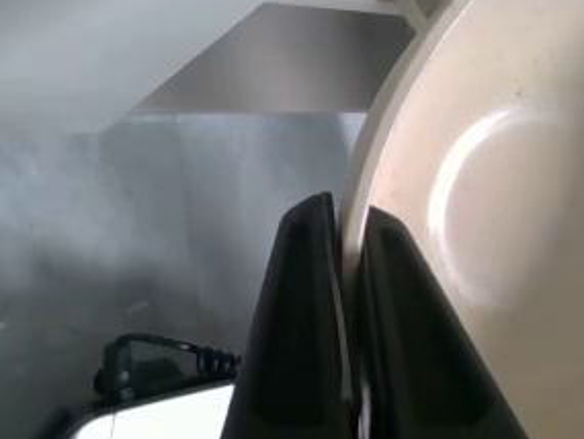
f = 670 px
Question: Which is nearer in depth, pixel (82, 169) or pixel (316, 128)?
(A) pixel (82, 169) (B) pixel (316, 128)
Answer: (A)

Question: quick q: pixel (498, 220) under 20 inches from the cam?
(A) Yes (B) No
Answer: (A)

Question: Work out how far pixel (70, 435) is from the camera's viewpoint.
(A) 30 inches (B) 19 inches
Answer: (B)

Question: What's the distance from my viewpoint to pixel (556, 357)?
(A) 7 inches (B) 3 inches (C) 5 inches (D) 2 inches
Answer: (A)

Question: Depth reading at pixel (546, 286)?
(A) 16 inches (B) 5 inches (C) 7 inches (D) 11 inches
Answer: (C)

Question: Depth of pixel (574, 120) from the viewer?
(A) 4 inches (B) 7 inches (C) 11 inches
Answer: (B)

